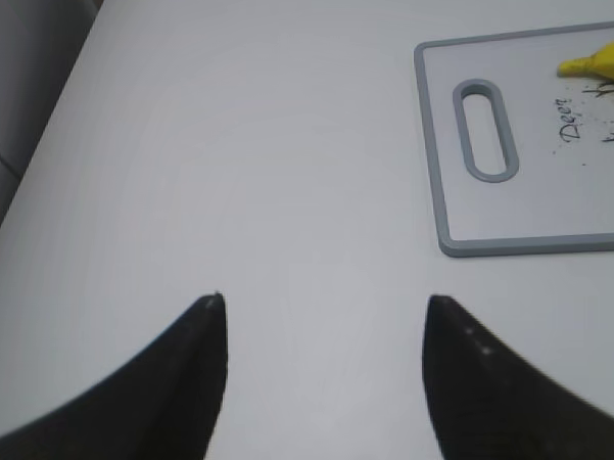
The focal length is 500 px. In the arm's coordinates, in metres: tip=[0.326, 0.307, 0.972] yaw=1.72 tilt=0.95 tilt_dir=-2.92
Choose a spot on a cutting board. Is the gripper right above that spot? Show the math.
Cutting board: pixel (532, 163)
Going straight down, the gripper lands at: (355, 457)
Error right in the image ≈ 0.147 m
Error up in the image ≈ 0.204 m
Image right, in the arm's axes = (cos(yaw), sin(yaw)) = (cos(1.72), sin(1.72)) = (-0.149, 0.989)
Image up, in the arm's axes = (-sin(yaw), cos(yaw)) = (-0.989, -0.149)
Move = error right * image right + error up * image up = 0.147 * (-0.149, 0.989) + 0.204 * (-0.989, -0.149) = (-0.224, 0.115) m
Goal = tip + move = (0.326, 0.307) + (-0.224, 0.115) = (0.102, 0.422) m
Distance to move = sqrt((-0.224)^2 + 0.115^2) = 0.252 m
Lined up (within 0.02 m)? 0.252 >= 0.02, so no
